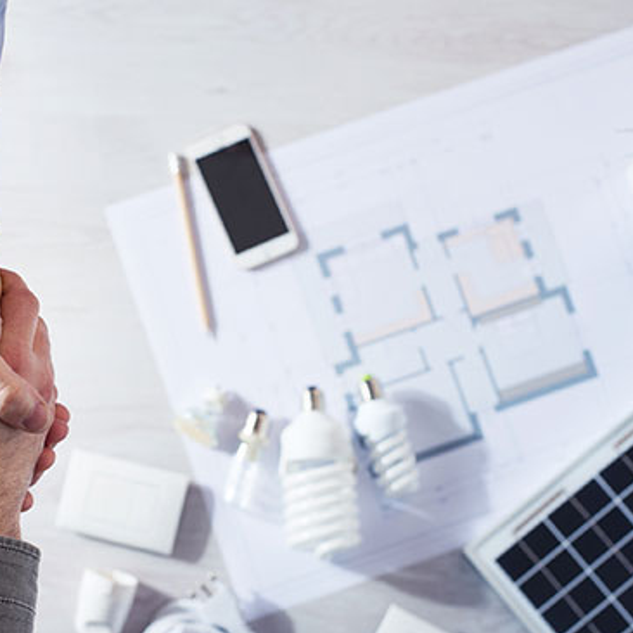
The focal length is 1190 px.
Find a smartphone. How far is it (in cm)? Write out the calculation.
Position in the image: (244, 196)
Endpoints: (217, 134), (274, 260)
Size in the image = √((274 - 217)² + (260 - 134)²) = 138 px
Real size ≈ 12.9 cm
Distance = focal length · real size / size in the image = 1190 · 12.9 / 138 = 111.2 cm
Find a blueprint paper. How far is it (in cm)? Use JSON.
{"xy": [440, 296], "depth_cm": 110.5}
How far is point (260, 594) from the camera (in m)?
1.095
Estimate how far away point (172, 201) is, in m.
1.122
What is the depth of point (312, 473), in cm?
104.0
